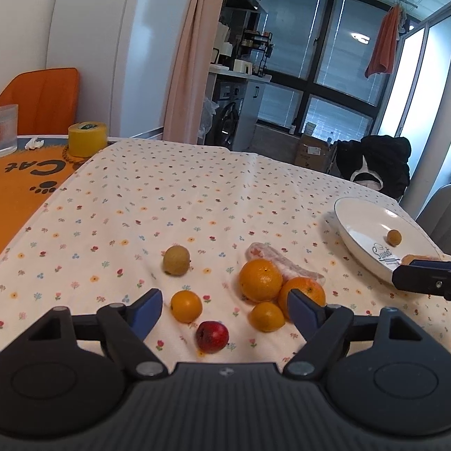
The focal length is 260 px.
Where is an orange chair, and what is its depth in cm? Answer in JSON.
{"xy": [41, 101], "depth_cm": 73.8}
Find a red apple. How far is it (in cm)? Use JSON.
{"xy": [212, 337], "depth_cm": 17.2}
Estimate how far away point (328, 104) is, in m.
2.41
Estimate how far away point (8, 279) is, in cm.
17.2
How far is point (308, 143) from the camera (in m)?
2.39
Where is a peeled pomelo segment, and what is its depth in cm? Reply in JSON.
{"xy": [284, 264], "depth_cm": 25.2}
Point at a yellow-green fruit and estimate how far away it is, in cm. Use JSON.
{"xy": [176, 260], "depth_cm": 22.8}
